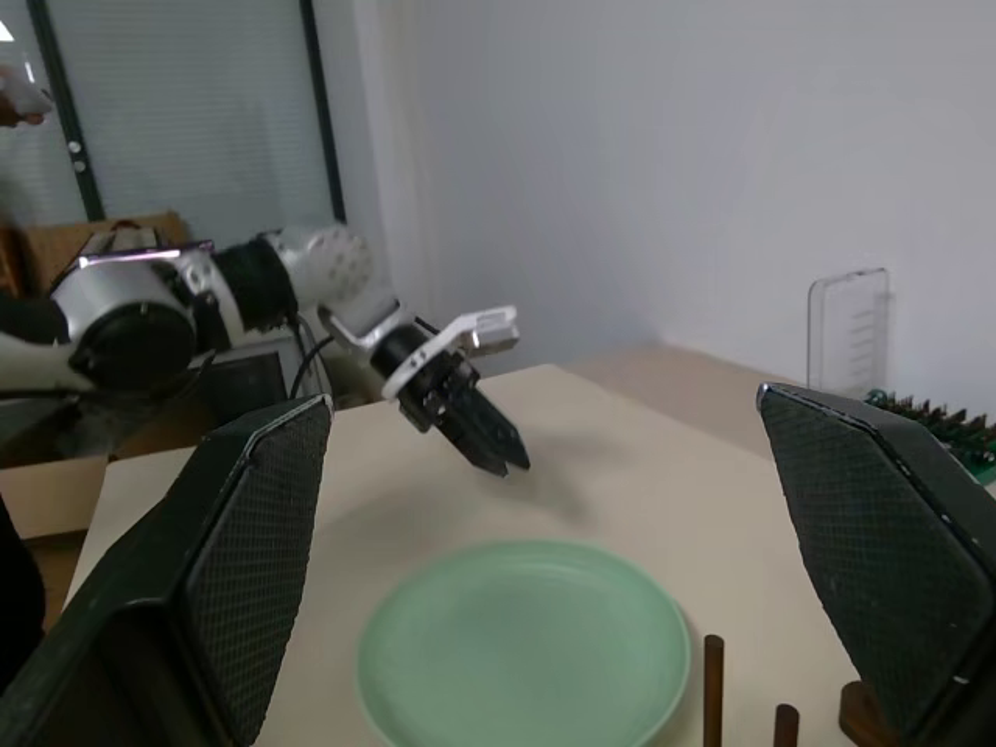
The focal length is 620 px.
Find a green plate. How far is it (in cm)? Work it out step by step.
Position in the image: (522, 645)
Edge pixels: (360, 643), (690, 643)
Apparent span = 690 - 360 = 330 px
Real span ~ 19.1 cm
Depth = focal length * real span / apparent span = 620 * 19.1 / 330 = 35.9 cm
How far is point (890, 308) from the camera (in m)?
0.629
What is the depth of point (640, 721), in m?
0.309
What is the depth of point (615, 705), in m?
0.321
